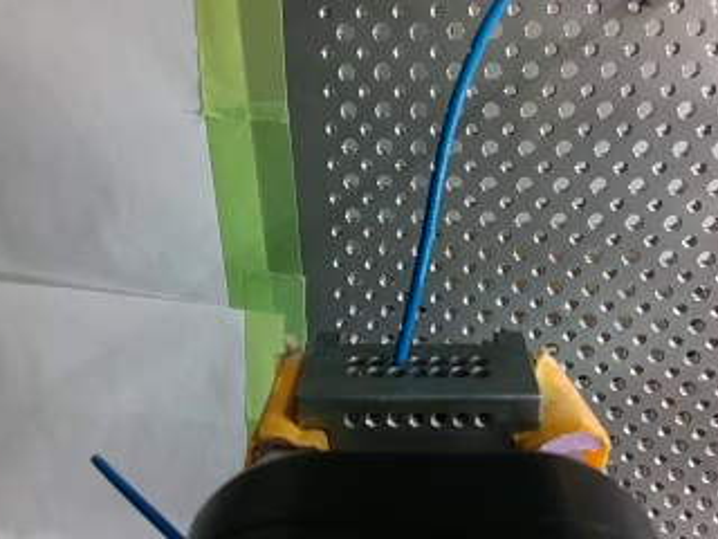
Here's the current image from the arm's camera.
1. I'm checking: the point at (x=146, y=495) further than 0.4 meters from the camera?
Yes
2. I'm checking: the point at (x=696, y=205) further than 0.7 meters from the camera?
No
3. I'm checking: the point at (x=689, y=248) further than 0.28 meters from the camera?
Yes
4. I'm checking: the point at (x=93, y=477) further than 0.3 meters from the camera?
Yes
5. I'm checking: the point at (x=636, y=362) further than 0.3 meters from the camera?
Yes
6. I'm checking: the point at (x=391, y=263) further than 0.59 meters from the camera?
No
